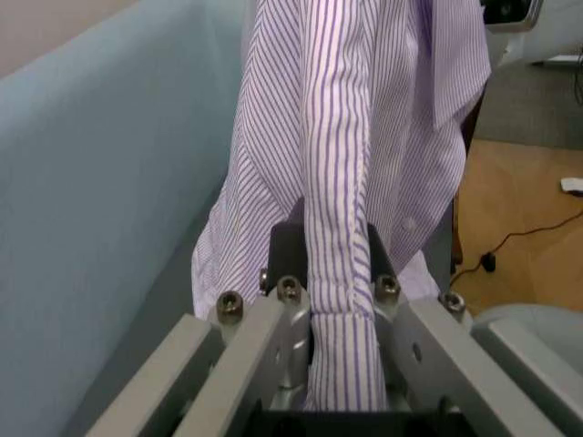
Measured from the camera, the closer of the surface at (480, 230) and the pale blue sofa at (82, 183) is the pale blue sofa at (82, 183).
The camera sees the surface at (188, 166) at a depth of 73.0 cm.
The estimated depth of the surface at (173, 181) from the camera is 69.2 cm.
The vector from the pale blue sofa at (82, 183) to the surface at (480, 230) has a length of 130.7 cm.
Of the surface at (499, 230) and the surface at (295, 222), the one with the larger depth is the surface at (499, 230).
The surface at (47, 352) sits 48.4 cm from the camera.
From the lens, the surface at (34, 209) is about 44.7 cm away.
